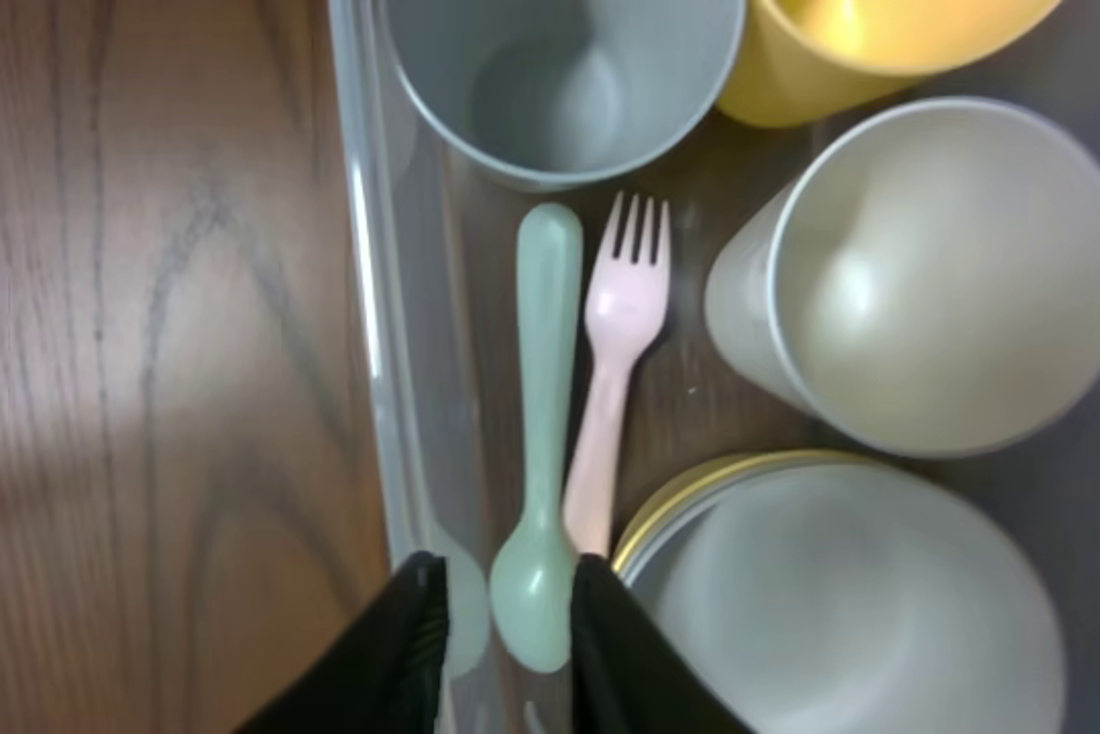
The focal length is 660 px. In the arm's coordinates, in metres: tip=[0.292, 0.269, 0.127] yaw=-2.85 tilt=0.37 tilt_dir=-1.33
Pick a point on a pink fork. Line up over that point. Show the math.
Pink fork: at (620, 329)
Going straight down, the gripper lands at: (496, 441)
Offset right in the picture ≈ 0.041 m
Offset up in the picture ≈ 0.040 m
Picture right, in the arm's axes = (cos(yaw), sin(yaw)) = (cos(-2.85), sin(-2.85)) = (-0.958, -0.287)
Picture up, in the arm's axes = (-sin(yaw), cos(yaw)) = (0.287, -0.958)
Move = offset right × picture right + offset up × picture up = 0.041 × (-0.958, -0.287) + 0.040 × (0.287, -0.958) = (-0.028, -0.050) m
Target = tip + move = (0.292, 0.269) + (-0.028, -0.050) = (0.264, 0.219) m
Length of the move = √((-0.028)² + (-0.050)²) = 0.057 m
Lined up before the move (within 0.02 m)? 0.057 ≥ 0.02, so no
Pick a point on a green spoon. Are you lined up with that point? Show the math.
Green spoon: at (546, 347)
Going straight down, the gripper lands at: (496, 441)
Offset right in the picture ≈ 0.016 m
Offset up in the picture ≈ 0.034 m
Picture right, in the arm's axes = (cos(yaw), sin(yaw)) = (cos(-2.85), sin(-2.85)) = (-0.958, -0.287)
Picture up, in the arm's axes = (-sin(yaw), cos(yaw)) = (0.287, -0.958)
Move = offset right × picture right + offset up × picture up = 0.016 × (-0.958, -0.287) + 0.034 × (0.287, -0.958) = (-0.006, -0.037) m
Target = tip + move = (0.292, 0.269) + (-0.006, -0.037) = (0.286, 0.232) m
Length of the move = √((-0.006)² + (-0.037)²) = 0.037 m
Lined up (within 0.02 m)? 0.037 ≥ 0.02, so no
